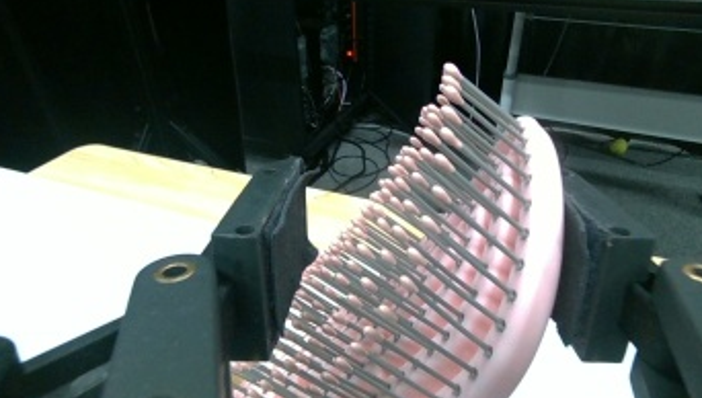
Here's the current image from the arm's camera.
Has the spot at pixel (206, 74) got more than 0.8 metres of space between it and the camera? Answer: Yes.
Has the spot at pixel (588, 323) got more than 0.06 metres of space between it and the camera? Answer: Yes.
Has the spot at pixel (138, 140) got more than 0.9 metres of space between it and the camera? Answer: Yes.
Has the spot at pixel (5, 62) got more than 0.47 metres of space between it and the camera? Answer: Yes.
Has the spot at pixel (434, 19) got more than 3 metres of space between it and the camera? Answer: No.
